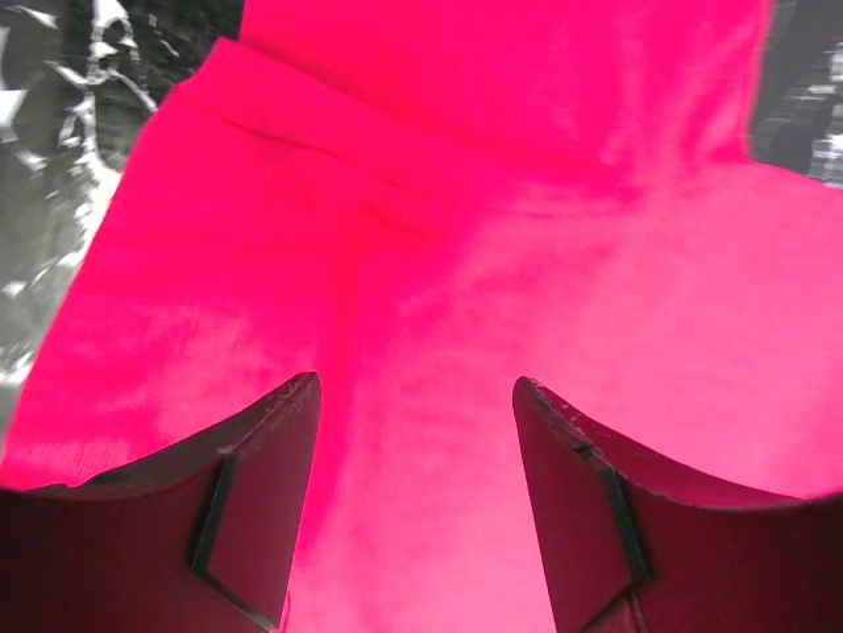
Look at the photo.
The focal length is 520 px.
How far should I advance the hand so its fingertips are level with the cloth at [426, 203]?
6.6cm
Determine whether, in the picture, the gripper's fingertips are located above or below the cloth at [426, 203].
Below
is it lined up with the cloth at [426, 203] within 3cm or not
Yes
